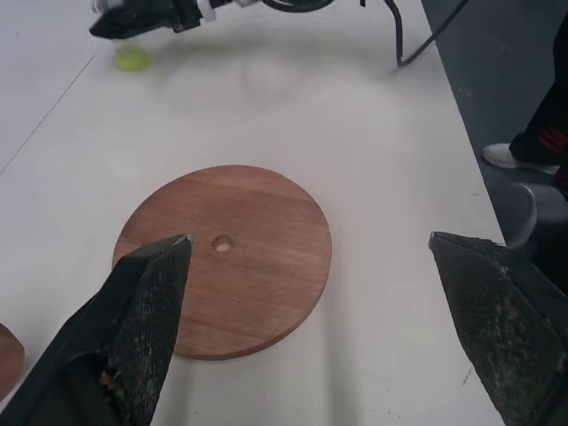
Q1. How far does the spot at (x=201, y=170) lie from the point of view of this shot (mm)? A rough figure will do. Return JSON.
A1. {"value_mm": 265}

Q2. What is the depth value of the spot at (x=217, y=374) (mm)? A rough figure will do. Return JSON.
A2. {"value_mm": 188}

Q3. How distant is the spot at (x=397, y=48) from the spot at (x=54, y=139) (mm)? A rough figure will do. Return JSON.
A3. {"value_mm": 352}

